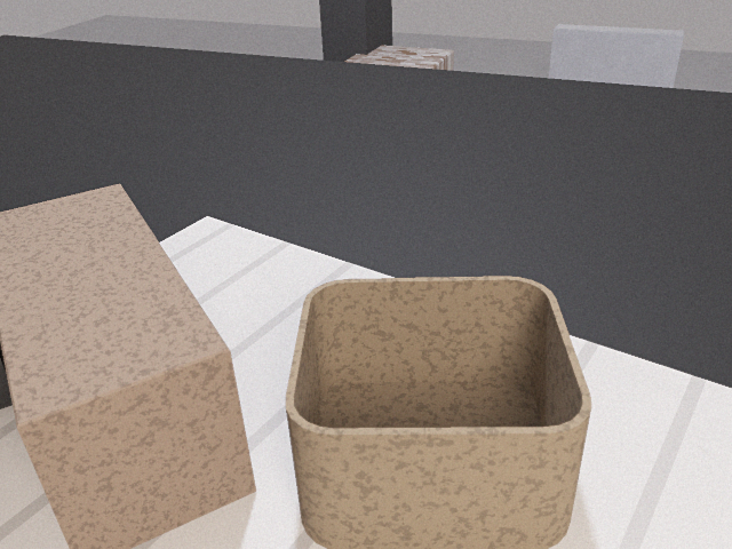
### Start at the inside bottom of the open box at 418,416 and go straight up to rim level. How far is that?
about 0.062 meters

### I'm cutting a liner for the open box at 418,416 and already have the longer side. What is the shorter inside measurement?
about 0.094 meters

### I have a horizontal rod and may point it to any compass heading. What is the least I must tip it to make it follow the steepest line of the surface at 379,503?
about 90°

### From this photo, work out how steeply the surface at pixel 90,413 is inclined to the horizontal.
about 90°

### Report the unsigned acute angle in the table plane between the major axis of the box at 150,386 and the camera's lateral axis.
about 60°

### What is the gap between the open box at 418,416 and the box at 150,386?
about 0.021 meters

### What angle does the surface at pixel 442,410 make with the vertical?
about 90°

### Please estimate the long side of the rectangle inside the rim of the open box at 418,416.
about 0.107 meters

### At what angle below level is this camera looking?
about 32°

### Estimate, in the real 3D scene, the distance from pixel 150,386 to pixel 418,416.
about 0.137 meters

